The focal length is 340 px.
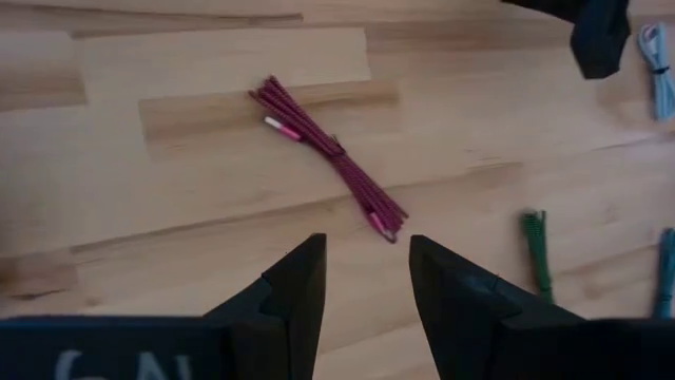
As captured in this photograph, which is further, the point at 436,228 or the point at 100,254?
the point at 436,228

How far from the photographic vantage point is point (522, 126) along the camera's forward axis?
1.128 feet

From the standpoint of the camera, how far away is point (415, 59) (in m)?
0.296

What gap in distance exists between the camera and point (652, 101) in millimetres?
401

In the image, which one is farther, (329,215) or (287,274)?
(329,215)

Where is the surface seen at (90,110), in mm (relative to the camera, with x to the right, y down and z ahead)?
(-166, -55, 225)

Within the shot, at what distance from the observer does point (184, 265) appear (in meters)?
0.258

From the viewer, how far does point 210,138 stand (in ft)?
0.825

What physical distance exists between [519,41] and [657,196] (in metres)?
0.293

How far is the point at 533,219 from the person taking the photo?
35.3 centimetres

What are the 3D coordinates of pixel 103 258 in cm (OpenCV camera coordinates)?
(-16.7, 4.6, 23.9)

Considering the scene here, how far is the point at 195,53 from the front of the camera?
24.1 centimetres

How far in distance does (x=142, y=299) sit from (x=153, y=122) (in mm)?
130

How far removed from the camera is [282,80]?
0.262m

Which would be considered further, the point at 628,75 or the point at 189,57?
the point at 628,75

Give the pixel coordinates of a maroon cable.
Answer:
(328, 148)

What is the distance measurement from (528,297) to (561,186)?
0.372 meters

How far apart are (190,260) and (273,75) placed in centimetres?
15.4
